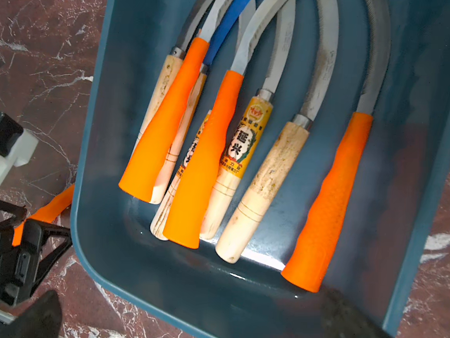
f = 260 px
For the orange handle at (x=305, y=269), what's the left/right correction for the gripper, in mm? No need to be exact.
Right: 97 mm.
What forward distance along the gripper's pointing direction separates the fingertips from the orange handle at (x=305, y=269), in mm? No need to be exact.
Around 94 mm.
Quick one: lateral offset from the jaws to the blue tray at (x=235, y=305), in mm? No need to be exact.
Right: 39 mm.
What is the depth gap between the gripper fingertips and the blue tray, along the approach direction only, in mm? No need to be exact.
Around 86 mm.
Operator here: in the gripper camera, should I jog up or down to aim at the blue tray?
Down.
